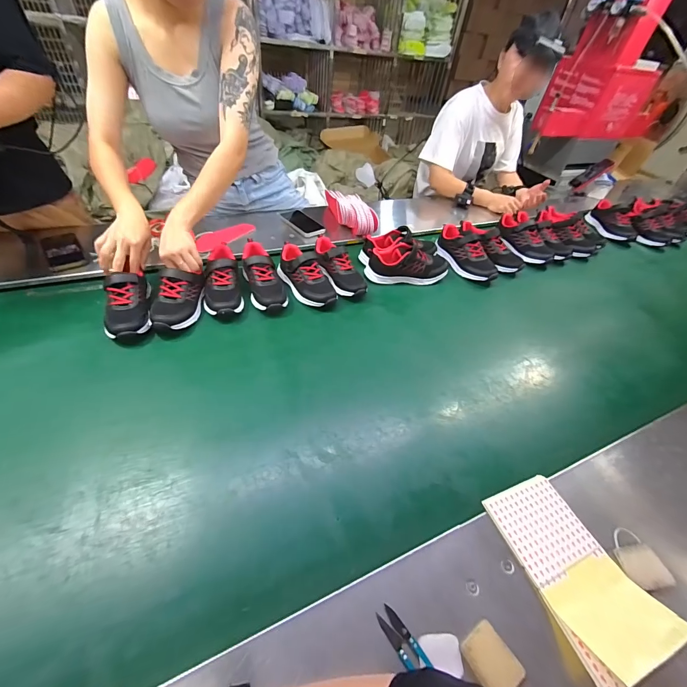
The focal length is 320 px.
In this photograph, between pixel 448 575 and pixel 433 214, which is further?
pixel 433 214

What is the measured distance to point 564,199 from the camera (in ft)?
4.810

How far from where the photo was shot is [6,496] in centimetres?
44.1

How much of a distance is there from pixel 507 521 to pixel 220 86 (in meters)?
1.006

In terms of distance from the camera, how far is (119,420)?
1.751 feet

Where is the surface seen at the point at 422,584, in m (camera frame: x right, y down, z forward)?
(0.097, 0.298, 0.402)

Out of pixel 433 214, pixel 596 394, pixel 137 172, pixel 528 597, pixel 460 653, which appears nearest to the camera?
pixel 460 653

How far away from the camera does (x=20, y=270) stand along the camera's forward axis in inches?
31.93

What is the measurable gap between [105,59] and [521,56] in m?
1.150

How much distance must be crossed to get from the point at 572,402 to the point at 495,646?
466mm

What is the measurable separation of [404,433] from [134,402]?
474mm

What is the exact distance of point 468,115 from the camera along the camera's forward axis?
116.5 cm

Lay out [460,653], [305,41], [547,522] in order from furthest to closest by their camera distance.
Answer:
[305,41] > [547,522] > [460,653]

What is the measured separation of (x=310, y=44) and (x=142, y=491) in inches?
104.80

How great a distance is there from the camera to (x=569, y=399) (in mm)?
657

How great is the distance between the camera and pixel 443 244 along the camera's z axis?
38.74 inches

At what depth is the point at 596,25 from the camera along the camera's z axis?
47.88 inches

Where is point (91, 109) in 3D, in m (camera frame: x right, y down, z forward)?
(-0.567, -0.528, 0.732)

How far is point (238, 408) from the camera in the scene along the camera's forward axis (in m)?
0.590

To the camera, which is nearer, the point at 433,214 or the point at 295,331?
the point at 295,331

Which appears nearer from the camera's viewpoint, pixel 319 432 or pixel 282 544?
pixel 282 544

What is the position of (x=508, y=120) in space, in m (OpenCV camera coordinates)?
(0.631, -0.855, 1.241)

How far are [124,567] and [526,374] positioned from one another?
765 millimetres
